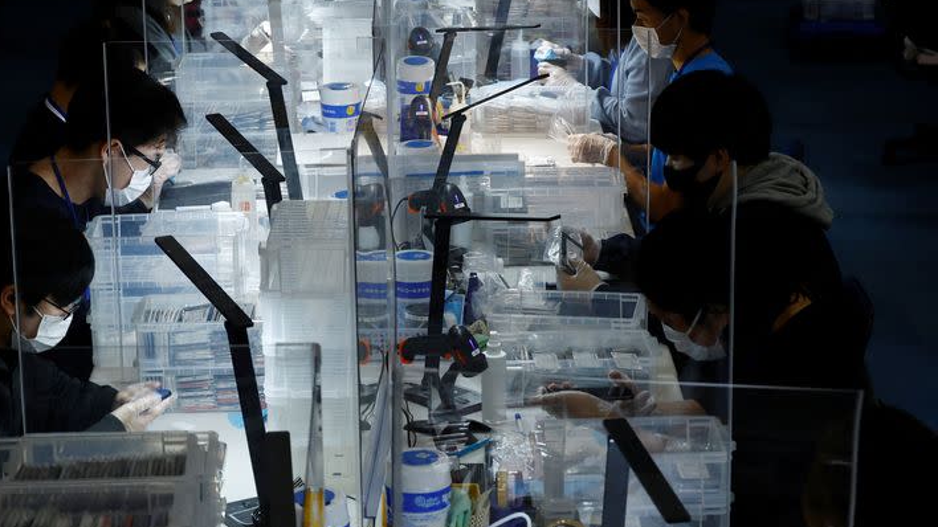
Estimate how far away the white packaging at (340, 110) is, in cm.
452.7
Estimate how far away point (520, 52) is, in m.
4.859
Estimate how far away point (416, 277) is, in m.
3.406
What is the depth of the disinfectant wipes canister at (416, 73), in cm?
464.1
